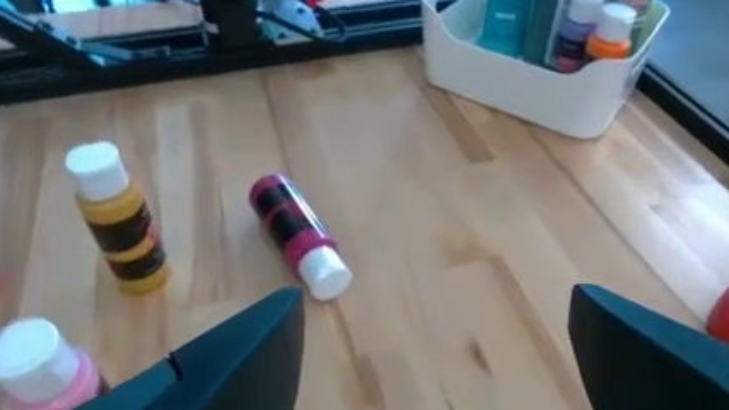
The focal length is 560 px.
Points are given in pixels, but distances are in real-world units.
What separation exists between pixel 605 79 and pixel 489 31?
0.496 feet

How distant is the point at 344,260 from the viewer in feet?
1.24

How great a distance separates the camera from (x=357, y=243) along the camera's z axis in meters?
0.39

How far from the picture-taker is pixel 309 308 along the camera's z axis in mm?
350

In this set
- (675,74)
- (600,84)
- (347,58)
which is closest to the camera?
(600,84)

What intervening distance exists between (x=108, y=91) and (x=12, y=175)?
4.99 inches

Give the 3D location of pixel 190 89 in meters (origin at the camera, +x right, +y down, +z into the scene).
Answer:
(-0.165, -0.109, 0.541)

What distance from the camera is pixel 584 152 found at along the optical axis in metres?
0.46

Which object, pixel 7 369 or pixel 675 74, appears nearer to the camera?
pixel 7 369

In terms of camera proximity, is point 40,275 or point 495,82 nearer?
point 40,275

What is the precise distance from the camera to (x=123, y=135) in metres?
0.49

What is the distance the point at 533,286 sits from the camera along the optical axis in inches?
14.08

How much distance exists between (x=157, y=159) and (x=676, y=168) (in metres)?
0.42

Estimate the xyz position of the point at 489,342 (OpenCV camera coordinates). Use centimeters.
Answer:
(7.5, 8.3, 32.8)

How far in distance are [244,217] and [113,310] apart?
10.6 centimetres

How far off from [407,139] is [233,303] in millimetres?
207

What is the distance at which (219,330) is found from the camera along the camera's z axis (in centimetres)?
8.5

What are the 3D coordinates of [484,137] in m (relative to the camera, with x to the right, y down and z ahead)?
(0.104, -0.058, 0.477)

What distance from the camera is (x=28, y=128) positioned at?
0.50 meters

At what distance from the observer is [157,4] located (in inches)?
26.49

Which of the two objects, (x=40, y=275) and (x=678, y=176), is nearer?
(x=40, y=275)

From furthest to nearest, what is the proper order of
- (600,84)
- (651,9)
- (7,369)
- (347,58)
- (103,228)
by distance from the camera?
1. (347,58)
2. (651,9)
3. (600,84)
4. (103,228)
5. (7,369)

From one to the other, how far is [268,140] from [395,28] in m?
0.20
